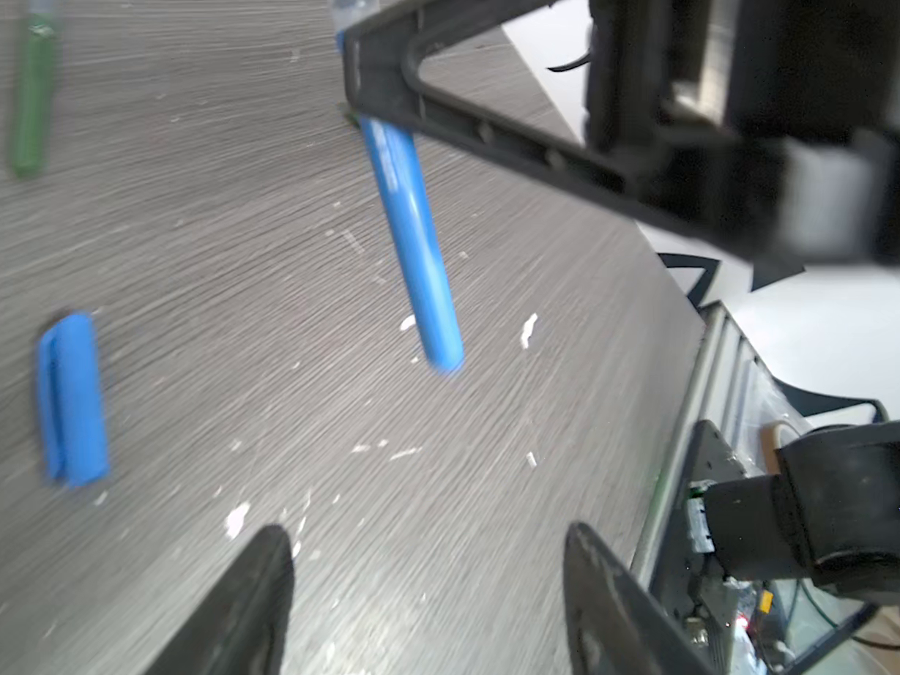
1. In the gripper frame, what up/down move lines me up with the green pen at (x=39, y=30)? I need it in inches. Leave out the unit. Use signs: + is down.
-3.2
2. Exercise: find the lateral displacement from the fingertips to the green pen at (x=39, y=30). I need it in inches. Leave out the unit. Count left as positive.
7.2
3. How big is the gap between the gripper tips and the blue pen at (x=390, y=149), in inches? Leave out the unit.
3.3
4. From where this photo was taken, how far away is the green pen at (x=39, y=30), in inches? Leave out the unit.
9.3
